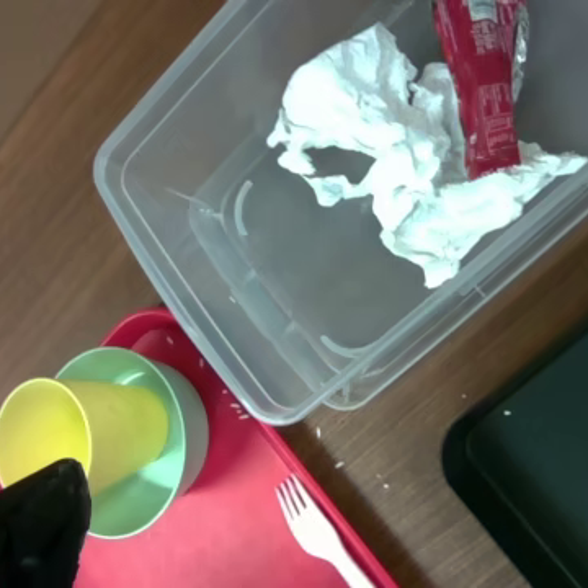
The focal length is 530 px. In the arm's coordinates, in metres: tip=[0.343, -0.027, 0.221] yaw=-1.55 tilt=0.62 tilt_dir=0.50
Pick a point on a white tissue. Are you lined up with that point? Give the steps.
White tissue: pixel (358, 106)
Going straight down, the gripper lands at: (465, 394)
Offset right in the image ≈ -0.047 m
Offset up in the image ≈ 0.155 m
Image right, in the arm's axes = (cos(yaw), sin(yaw)) = (cos(-1.55), sin(-1.55)) = (0.021, -1.000)
Image up, in the arm's axes = (-sin(yaw), cos(yaw)) = (1.000, 0.021)
Move = offset right × image right + offset up × image up = -0.047 × (0.021, -1.000) + 0.155 × (1.000, 0.021) = (0.154, 0.050) m
Target = tip + move = (0.343, -0.027) + (0.154, 0.050) = (0.497, 0.023) m
Distance to move = √(0.154² + 0.050²) = 0.162 m
Lined up (within 0.02 m)? 0.162 ≥ 0.02, so no
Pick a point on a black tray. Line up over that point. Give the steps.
Black tray: pixel (530, 458)
Going straight down, the gripper lands at: (465, 394)
Offset right in the image ≈ 0.035 m
Offset up in the image ≈ -0.034 m
Image right, in the arm's axes = (cos(yaw), sin(yaw)) = (cos(-1.55), sin(-1.55)) = (0.021, -1.000)
Image up, in the arm's axes = (-sin(yaw), cos(yaw)) = (1.000, 0.021)
Move = offset right × image right + offset up × image up = 0.035 × (0.021, -1.000) + (-0.034) × (1.000, 0.021) = (-0.033, -0.036) m
Target = tip + move = (0.343, -0.027) + (-0.033, -0.036) = (0.310, -0.063) m
Distance to move = √((-0.033)² + (-0.036)²) = 0.049 m
Lined up to begin with (within 0.02 m)? 0.049 ≥ 0.02, so no
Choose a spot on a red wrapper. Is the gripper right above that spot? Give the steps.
Red wrapper: pixel (474, 23)
Going straight down, the gripper lands at: (465, 394)
Offset right in the image ≈ 0.012 m
Offset up in the image ≈ 0.210 m
Image right, in the arm's axes = (cos(yaw), sin(yaw)) = (cos(-1.55), sin(-1.55)) = (0.021, -1.000)
Image up, in the arm's axes = (-sin(yaw), cos(yaw)) = (1.000, 0.021)
Move = offset right × image right + offset up × image up = 0.012 × (0.021, -1.000) + 0.210 × (1.000, 0.021) = (0.210, -0.008) m
Target = tip + move = (0.343, -0.027) + (0.210, -0.008) = (0.553, -0.035) m
Distance to move = √(0.210² + (-0.008)²) = 0.210 m
Lined up (within 0.02 m)? 0.210 ≥ 0.02, so no
